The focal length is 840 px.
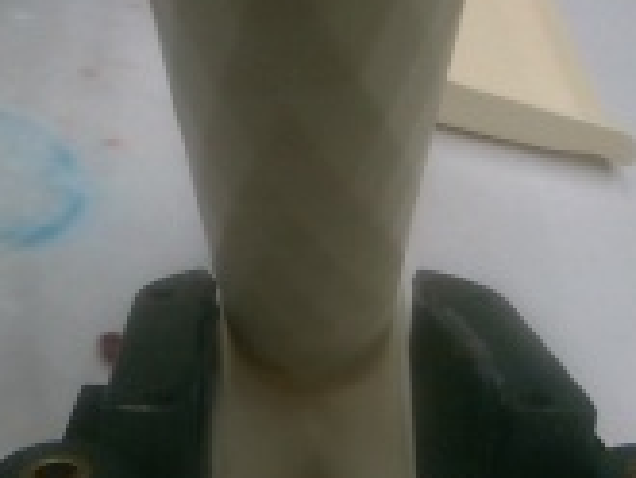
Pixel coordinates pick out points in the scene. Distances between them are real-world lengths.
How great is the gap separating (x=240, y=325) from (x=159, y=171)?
0.439 feet

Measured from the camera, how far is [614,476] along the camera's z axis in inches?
2.83

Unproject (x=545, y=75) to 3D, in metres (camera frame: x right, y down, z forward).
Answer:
(0.086, -0.062, 0.336)

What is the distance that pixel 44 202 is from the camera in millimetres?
206

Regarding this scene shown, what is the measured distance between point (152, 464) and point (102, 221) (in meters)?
0.141

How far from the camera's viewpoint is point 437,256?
0.245 m

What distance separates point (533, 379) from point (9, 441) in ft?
0.384

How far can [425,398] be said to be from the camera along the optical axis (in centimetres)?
9.7

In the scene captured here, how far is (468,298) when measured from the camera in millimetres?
101

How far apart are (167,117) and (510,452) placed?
0.612 feet

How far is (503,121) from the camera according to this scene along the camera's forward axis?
0.938 ft

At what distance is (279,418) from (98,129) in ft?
0.505

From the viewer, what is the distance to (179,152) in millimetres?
236

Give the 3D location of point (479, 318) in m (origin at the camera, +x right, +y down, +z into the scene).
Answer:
(0.018, 0.009, 0.095)

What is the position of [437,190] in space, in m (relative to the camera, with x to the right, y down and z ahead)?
(0.036, -0.014, 0.266)

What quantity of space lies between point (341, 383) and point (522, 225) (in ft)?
0.593

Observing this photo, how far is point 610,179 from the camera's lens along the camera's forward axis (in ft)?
1.002

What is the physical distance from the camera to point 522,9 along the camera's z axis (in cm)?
36.8
